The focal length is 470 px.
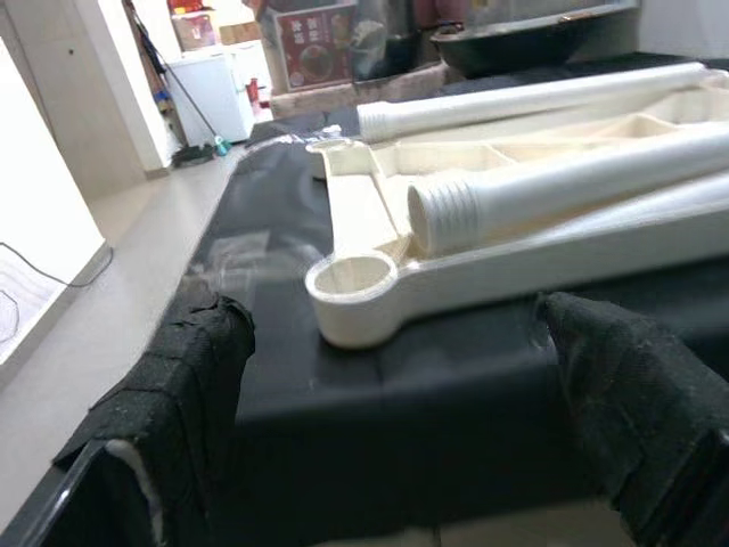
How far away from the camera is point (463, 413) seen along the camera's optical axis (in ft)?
0.748

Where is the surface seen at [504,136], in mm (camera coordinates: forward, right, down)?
(519, 154, -156)

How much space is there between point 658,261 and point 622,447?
0.773ft

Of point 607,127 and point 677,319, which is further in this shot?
point 607,127

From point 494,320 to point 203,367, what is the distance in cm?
21.6

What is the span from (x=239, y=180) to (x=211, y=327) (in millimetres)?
558

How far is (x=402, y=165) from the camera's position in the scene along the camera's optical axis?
1.677 feet

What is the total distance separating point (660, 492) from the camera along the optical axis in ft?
0.209

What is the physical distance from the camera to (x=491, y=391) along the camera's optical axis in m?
0.227

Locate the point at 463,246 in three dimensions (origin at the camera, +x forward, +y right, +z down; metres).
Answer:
(0.261, 0.054, -0.015)

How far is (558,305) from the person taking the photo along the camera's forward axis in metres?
0.095

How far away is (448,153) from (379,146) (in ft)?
0.269

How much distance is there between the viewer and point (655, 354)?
0.068m

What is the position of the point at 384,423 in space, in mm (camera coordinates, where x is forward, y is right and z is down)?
(228, 8, 74)

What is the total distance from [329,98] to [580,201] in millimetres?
1124

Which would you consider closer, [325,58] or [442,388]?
[442,388]

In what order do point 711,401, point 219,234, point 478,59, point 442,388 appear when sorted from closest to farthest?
point 711,401
point 442,388
point 219,234
point 478,59

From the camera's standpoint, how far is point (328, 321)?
258 millimetres

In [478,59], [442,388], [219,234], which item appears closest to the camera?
[442,388]

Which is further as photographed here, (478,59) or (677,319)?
(478,59)

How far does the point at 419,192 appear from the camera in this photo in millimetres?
260

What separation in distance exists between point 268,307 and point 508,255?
0.165 meters

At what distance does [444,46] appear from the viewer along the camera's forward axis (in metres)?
1.044
